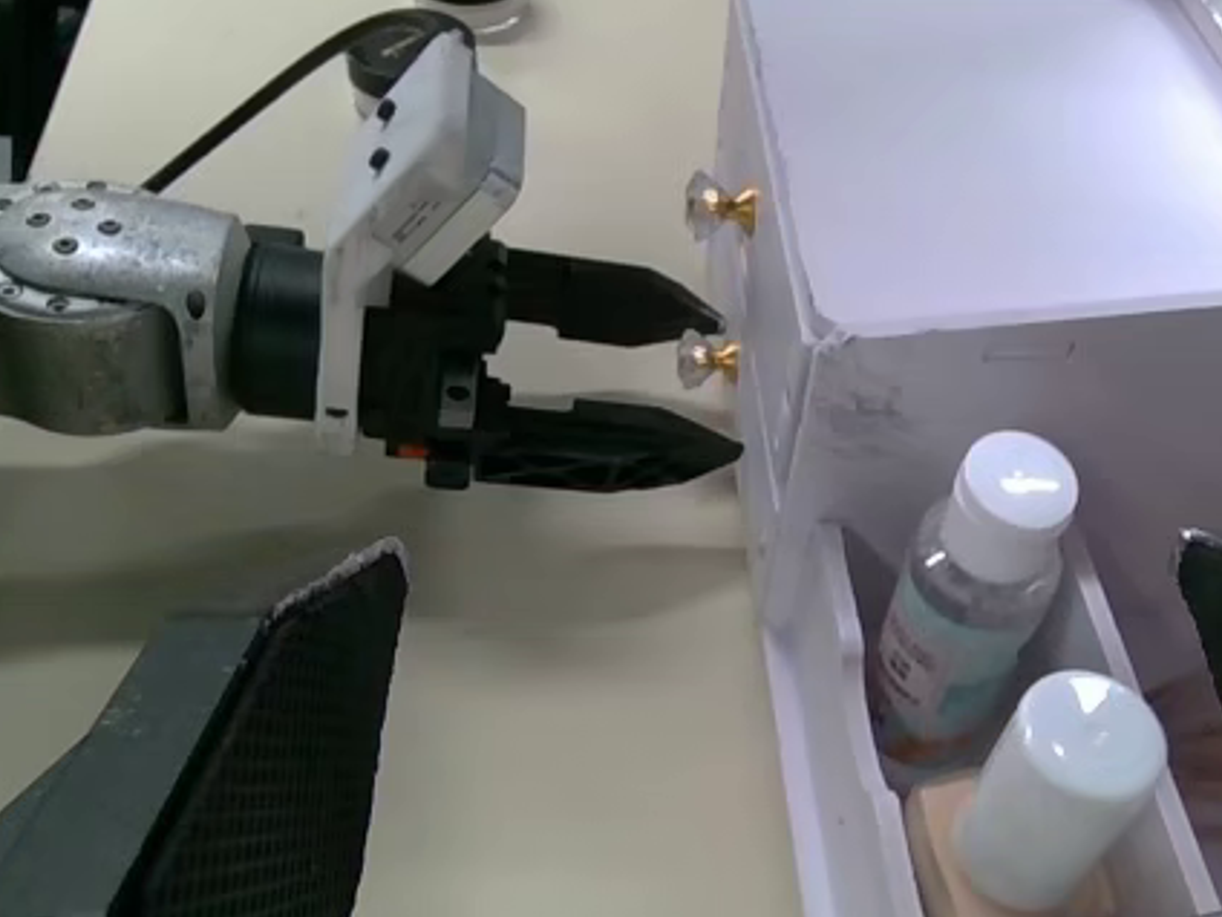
How far should the jaws open to grab the white cap located at 1013,506? Reply in plain English. Probably around 0.8 in.
the white cap located at 1013,506 or the gold knob located at 716,206 nearer to camera
Reply in plain English. Closer: the white cap
how far between the bottle located at 978,581 and the gold knob located at 716,206
Reply in plain English. approx 4.8 in
